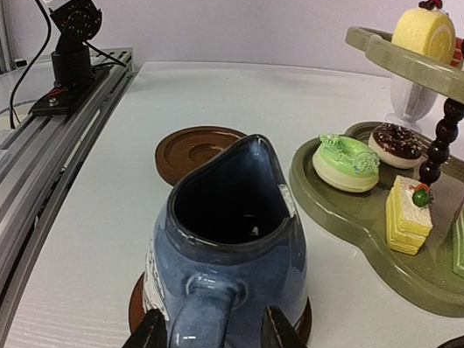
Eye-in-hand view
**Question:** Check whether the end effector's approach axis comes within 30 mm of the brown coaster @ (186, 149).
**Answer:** no

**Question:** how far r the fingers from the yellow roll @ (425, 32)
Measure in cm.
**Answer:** My estimate: 24.3 cm.

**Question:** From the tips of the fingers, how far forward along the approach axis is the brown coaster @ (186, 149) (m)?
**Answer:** The brown coaster @ (186, 149): 0.230 m.

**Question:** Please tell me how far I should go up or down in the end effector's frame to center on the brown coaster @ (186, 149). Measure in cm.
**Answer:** Move 3.2 cm down.

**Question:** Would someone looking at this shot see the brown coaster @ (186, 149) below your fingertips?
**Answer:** No.

